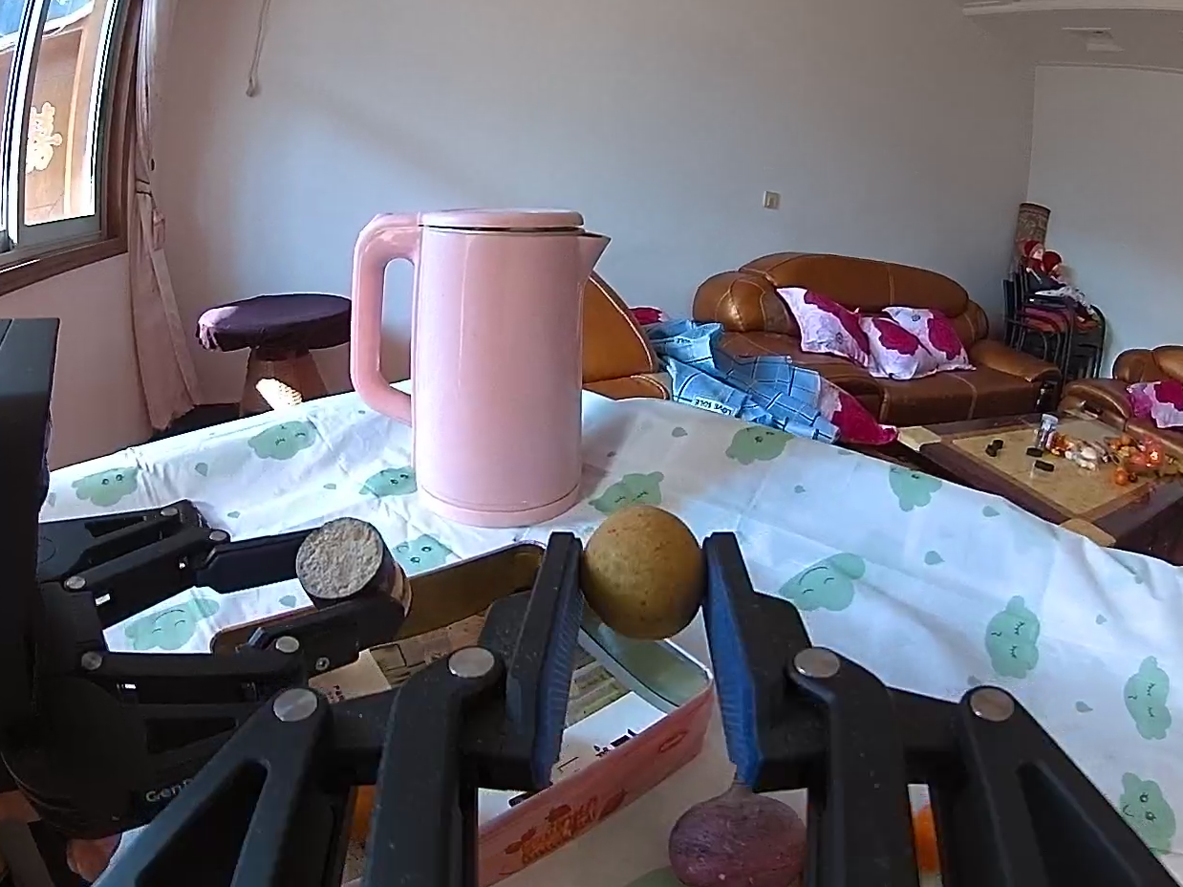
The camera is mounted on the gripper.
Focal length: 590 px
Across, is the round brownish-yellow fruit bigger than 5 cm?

No.

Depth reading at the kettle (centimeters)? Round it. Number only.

41

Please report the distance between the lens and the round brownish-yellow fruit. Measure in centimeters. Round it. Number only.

11

